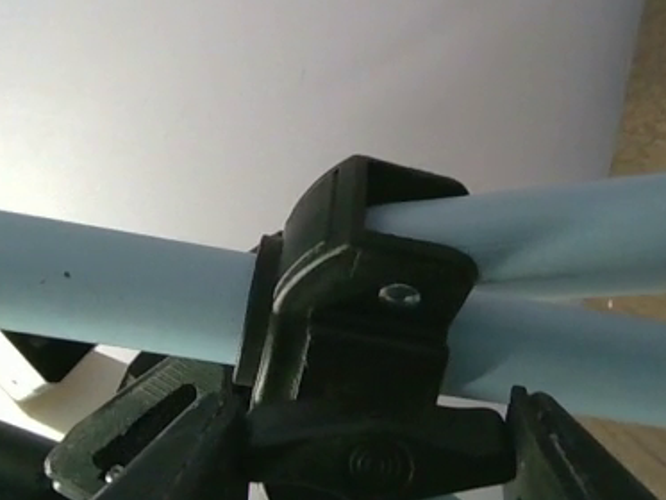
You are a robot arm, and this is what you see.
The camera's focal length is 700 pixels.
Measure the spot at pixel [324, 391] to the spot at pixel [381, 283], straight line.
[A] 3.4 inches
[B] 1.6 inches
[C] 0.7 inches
[C]
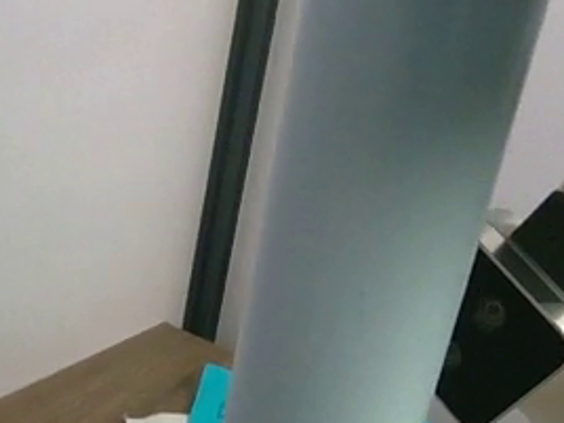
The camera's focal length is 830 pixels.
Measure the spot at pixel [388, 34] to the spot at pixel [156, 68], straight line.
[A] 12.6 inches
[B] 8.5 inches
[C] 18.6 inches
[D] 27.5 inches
[D]
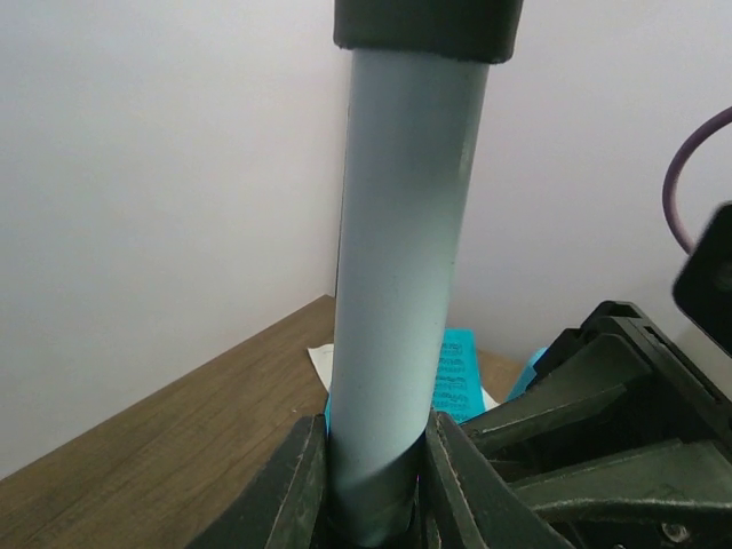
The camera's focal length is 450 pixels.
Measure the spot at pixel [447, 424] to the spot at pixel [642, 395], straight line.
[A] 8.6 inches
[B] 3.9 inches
[B]
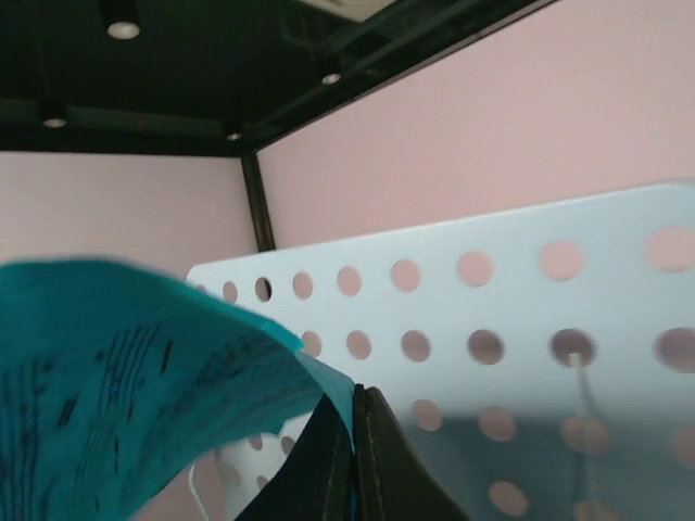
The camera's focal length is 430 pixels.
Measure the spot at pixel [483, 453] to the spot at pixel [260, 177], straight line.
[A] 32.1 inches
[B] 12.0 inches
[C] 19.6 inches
[A]
